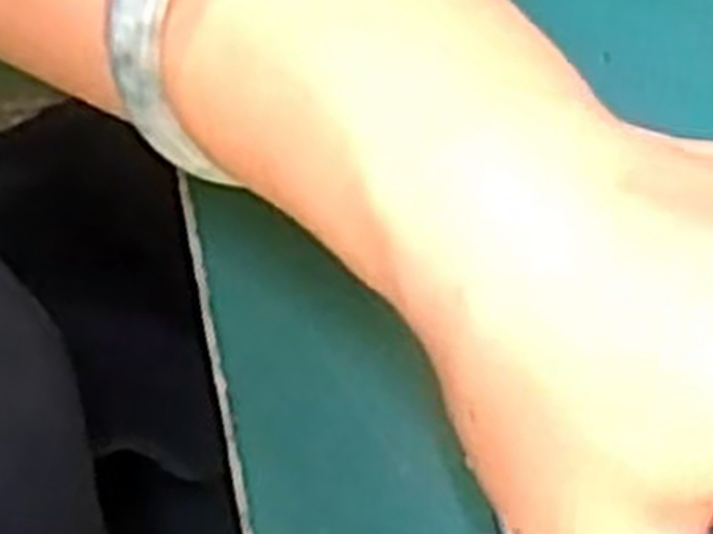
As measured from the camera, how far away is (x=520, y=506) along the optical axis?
0.633 feet

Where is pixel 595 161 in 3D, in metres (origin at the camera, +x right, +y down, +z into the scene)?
(0.037, -0.017, 0.197)

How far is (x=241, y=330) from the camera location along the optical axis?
255mm

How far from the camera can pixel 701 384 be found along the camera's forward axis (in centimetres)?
17.0

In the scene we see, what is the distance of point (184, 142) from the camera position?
9.06 inches

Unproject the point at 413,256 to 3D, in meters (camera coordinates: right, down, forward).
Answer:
(0.009, -0.002, 0.196)

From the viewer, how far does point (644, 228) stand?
187mm

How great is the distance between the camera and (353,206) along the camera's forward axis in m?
0.206

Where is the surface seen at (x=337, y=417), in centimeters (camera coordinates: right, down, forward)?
(-0.3, 2.8, 24.7)

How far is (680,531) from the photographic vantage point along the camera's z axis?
0.184m

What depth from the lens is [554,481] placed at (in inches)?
7.33

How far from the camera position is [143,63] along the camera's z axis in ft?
0.722
